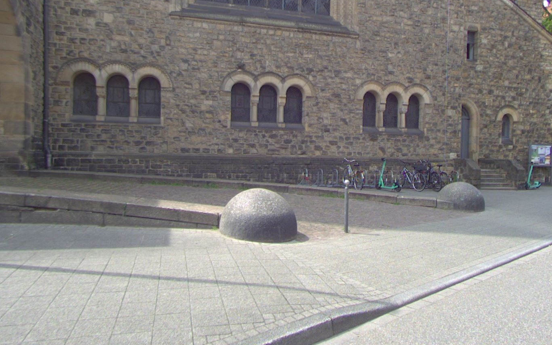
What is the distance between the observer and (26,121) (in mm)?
11642

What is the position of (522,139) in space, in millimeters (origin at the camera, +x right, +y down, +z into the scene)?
(11912, -1507, 19085)

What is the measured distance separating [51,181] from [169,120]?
453cm

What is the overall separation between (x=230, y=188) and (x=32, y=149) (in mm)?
5985

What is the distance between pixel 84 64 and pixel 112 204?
842 cm

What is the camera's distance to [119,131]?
13.7 meters

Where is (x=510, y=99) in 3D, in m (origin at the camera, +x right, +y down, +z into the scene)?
(11.23, -3.37, 18.87)

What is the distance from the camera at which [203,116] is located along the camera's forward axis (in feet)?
47.0

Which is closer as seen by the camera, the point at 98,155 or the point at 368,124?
the point at 98,155

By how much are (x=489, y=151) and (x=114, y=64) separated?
54.1 ft

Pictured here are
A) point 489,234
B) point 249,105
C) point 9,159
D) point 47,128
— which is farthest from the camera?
point 249,105

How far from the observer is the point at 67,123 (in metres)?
13.3

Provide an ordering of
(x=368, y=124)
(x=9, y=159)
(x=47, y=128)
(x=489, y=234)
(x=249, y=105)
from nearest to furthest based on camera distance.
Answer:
(x=489, y=234)
(x=9, y=159)
(x=47, y=128)
(x=249, y=105)
(x=368, y=124)

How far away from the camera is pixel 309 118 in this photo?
50.3ft

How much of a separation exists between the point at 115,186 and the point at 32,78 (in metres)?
4.61

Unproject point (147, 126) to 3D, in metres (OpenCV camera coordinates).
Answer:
(-4.41, -1.51, 13.92)

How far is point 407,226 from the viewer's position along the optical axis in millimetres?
7999

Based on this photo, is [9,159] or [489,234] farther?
[9,159]

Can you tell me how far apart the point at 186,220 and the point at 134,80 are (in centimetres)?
861

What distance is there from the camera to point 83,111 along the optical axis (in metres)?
13.7

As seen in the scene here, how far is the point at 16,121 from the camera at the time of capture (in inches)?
450

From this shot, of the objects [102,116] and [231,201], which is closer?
[231,201]

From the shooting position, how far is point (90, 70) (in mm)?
13412
